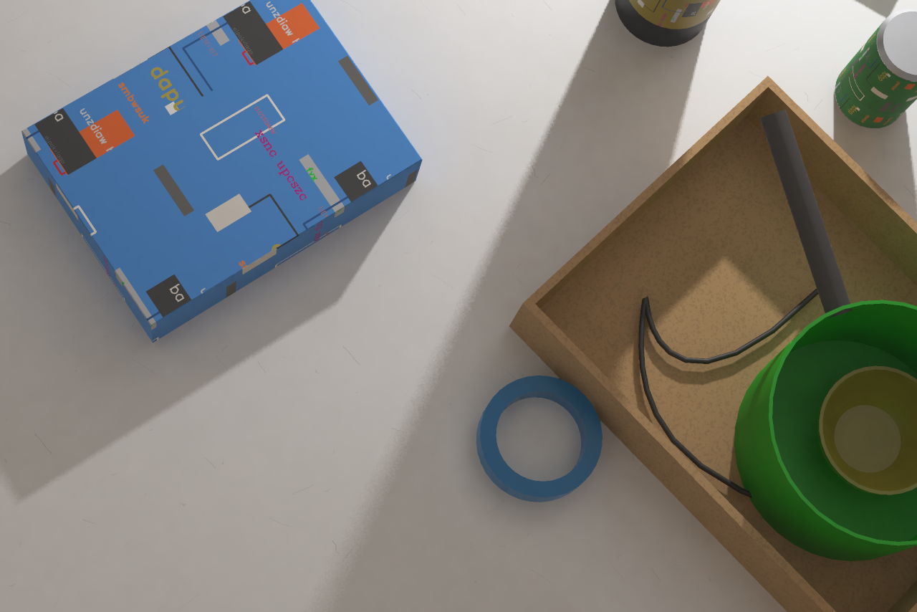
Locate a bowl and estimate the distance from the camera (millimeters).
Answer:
(872,430), 1648 millimeters

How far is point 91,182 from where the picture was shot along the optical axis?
1571 millimetres

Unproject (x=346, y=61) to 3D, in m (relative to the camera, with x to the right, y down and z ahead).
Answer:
(-0.095, -0.206, 1.626)

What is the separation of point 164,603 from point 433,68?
0.518 m

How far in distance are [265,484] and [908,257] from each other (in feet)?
1.926

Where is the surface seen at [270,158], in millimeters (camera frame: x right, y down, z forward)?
(-156, -122, 1595)

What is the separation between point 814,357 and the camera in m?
1.663

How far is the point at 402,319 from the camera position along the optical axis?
1633 millimetres

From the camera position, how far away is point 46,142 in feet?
5.166

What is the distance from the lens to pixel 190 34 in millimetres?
1615

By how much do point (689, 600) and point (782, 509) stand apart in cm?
11.2

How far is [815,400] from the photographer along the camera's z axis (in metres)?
1.653

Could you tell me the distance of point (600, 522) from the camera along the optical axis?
5.277ft

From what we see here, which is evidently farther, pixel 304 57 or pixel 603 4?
pixel 603 4

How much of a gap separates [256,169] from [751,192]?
440 millimetres

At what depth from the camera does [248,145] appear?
1.596 m

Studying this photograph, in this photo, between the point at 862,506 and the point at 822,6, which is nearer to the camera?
the point at 862,506

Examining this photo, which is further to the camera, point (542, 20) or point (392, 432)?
point (542, 20)
